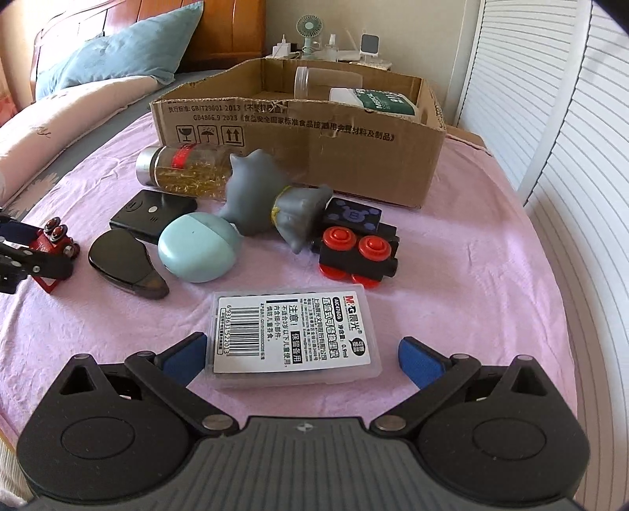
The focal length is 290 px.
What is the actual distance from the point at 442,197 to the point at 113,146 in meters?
0.423

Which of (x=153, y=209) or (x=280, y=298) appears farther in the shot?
(x=153, y=209)

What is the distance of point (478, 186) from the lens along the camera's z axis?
0.267 meters

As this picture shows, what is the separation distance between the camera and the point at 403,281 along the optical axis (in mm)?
183

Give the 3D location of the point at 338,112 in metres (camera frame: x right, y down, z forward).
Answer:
(0.023, -0.111, 0.184)

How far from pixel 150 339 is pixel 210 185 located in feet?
0.413

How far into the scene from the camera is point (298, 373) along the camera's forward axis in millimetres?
134

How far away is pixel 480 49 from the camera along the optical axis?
0.720m

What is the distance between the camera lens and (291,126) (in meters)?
0.201

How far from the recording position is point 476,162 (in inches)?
11.87

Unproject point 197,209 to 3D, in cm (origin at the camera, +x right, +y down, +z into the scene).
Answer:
(-8.8, -5.0, 22.6)

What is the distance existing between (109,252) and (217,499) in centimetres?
20.1

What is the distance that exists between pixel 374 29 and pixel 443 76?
0.354 m

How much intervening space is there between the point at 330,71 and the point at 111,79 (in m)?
0.890

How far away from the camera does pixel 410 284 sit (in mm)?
182

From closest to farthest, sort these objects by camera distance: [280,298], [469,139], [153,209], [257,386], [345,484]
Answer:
[345,484] < [257,386] < [280,298] < [153,209] < [469,139]

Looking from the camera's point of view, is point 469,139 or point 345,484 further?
point 469,139

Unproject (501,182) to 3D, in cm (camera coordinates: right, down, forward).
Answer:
(23.2, -10.4, 27.9)

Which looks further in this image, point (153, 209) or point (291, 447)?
point (153, 209)

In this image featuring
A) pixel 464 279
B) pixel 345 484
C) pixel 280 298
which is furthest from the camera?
pixel 464 279

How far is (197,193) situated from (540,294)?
11.29 inches

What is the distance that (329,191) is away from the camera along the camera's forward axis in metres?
0.187

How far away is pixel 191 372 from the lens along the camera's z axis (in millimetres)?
111
